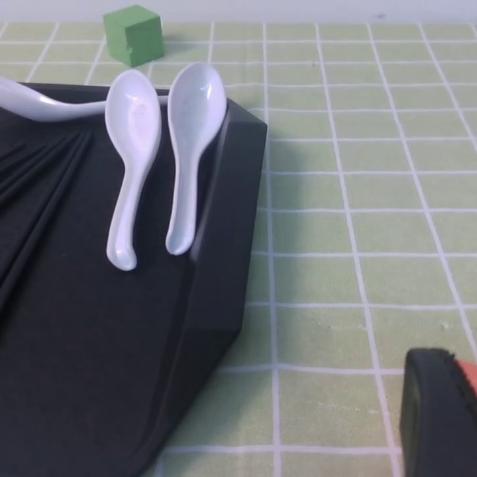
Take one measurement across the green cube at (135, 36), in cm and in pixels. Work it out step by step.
Real size ≈ 5.0 cm
Opposite edges: (106, 41), (162, 32)
Size in pixels = √((162 - 106)² + (41 - 32)²) = 57 px
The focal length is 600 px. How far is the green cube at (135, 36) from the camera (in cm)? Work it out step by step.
Depth = focal length · real size / size in pixels = 600 · 5.0 / 57 = 52.6 cm
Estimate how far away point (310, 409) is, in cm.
27.4
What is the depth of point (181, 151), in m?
0.404
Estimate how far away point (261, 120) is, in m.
0.421
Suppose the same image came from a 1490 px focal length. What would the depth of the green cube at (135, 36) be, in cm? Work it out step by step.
Depth = focal length · real size / size in pixels = 1490 · 5.0 / 57 = 130.7 cm
